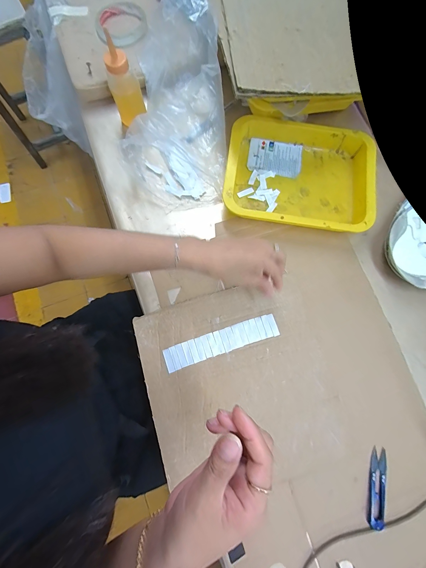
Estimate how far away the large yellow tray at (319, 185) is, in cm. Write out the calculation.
Endpoints: (225, 166), (376, 187)
Physical span ≈ 27.2 cm
Apparent span = √((376 - 225)² + (187 - 166)²) = 152 px
Focal length ≈ 250 px
Distance from the camera = focal length × physical span / apparent span = 250 × 27.2 / 152 = 44.7 cm
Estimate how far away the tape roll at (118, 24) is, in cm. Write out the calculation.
Endpoints: (95, 24), (147, 24)
Physical span ≈ 10.2 cm
Apparent span = 147 - 95 = 52 px
Distance from the camera = focal length × physical span / apparent span = 250 × 10.2 / 52 = 49.0 cm
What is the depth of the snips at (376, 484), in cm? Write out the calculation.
Endpoints: (375, 447), (372, 530)
Physical span ≈ 12.0 cm
Apparent span = √((375 - 372)² + (530 - 447)²) = 83 px
Distance from the camera = focal length × physical span / apparent span = 250 × 12.0 / 83 = 36.1 cm
